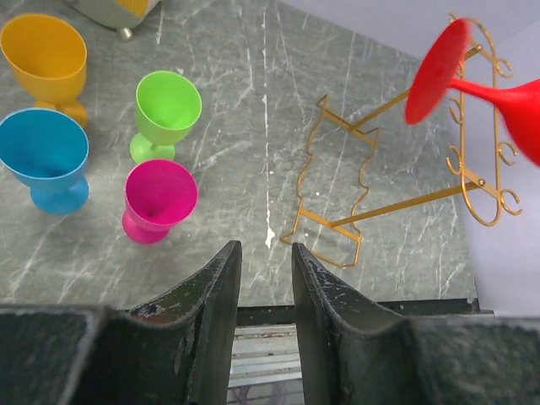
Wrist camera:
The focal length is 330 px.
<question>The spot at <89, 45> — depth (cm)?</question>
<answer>~56.2cm</answer>
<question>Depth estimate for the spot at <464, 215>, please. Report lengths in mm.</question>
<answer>~908mm</answer>
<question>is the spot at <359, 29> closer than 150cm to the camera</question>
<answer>Yes</answer>
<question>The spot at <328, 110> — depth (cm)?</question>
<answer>~76.6cm</answer>
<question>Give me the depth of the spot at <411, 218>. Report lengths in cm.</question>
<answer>~80.8cm</answer>
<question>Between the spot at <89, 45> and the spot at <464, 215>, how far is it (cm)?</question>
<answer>~96.8cm</answer>
